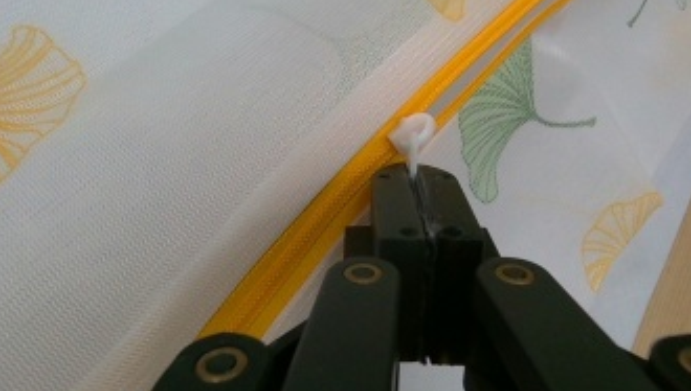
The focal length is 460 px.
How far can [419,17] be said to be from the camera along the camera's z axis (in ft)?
0.500

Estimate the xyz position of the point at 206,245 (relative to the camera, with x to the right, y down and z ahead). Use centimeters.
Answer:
(-3.1, 1.1, 10.2)

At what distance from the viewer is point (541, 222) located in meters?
0.158

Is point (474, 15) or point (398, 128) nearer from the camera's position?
point (398, 128)

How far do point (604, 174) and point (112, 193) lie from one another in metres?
0.171

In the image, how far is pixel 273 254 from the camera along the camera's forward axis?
0.104 meters

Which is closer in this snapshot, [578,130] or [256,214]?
[256,214]

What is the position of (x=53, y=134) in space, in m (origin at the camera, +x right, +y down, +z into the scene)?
(-0.069, -0.014, 0.110)

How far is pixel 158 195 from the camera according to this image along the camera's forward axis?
116mm

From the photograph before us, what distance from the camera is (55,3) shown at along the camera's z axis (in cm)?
11.4

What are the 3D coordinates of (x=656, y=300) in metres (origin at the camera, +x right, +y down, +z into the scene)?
(0.139, 0.047, 0.196)

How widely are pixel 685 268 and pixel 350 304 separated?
21.8cm

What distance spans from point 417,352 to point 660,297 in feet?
0.569

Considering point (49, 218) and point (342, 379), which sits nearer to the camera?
point (342, 379)

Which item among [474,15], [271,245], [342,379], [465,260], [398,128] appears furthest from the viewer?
[474,15]

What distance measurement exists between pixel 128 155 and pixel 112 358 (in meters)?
0.048

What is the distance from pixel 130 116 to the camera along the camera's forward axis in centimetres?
11.6

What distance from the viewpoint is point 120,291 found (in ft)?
0.359

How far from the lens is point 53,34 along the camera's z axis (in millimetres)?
113

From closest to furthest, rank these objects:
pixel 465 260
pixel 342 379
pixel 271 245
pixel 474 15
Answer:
pixel 342 379 → pixel 465 260 → pixel 271 245 → pixel 474 15

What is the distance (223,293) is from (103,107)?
5.6 cm

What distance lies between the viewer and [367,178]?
0.120 m

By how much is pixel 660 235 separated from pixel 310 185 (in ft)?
0.513
